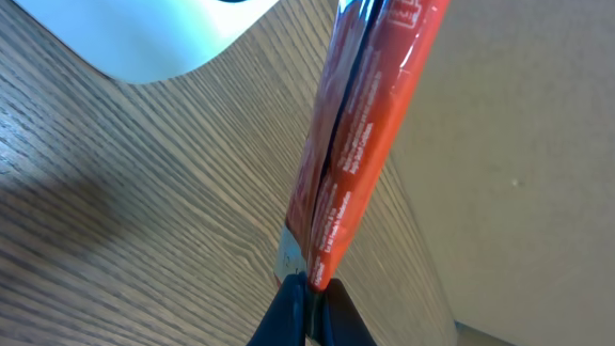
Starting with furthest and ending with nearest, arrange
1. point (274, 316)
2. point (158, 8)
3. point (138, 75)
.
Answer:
1. point (138, 75)
2. point (158, 8)
3. point (274, 316)

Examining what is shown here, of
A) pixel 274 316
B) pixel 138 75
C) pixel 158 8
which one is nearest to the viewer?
pixel 274 316

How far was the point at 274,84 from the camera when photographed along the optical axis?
0.698 ft

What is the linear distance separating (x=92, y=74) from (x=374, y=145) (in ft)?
0.414

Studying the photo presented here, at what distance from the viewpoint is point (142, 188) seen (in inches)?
6.35

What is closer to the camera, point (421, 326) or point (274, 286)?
point (274, 286)

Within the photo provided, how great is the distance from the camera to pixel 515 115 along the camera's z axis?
246 mm

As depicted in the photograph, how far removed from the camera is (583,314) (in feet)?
1.325

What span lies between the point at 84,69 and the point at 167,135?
42 mm

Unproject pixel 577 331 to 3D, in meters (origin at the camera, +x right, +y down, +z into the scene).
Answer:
(0.355, 0.209, 0.444)

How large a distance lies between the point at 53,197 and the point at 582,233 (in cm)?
38.5

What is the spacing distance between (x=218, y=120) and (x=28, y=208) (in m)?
0.089

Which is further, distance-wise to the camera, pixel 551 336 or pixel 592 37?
pixel 551 336

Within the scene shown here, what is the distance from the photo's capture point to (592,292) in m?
0.360

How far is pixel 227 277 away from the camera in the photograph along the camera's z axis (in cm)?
20.6

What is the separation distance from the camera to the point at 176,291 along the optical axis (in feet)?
0.598

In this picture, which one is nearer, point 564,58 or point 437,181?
point 564,58

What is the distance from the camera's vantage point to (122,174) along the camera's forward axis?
15.4cm

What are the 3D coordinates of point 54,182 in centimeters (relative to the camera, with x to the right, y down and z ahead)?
(-9.8, 0.3, 13.6)

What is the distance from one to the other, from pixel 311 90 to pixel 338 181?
0.570 ft

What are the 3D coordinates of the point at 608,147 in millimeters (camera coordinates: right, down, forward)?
(205, -17, 228)

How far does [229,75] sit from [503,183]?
254mm

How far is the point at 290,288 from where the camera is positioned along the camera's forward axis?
8.3 cm
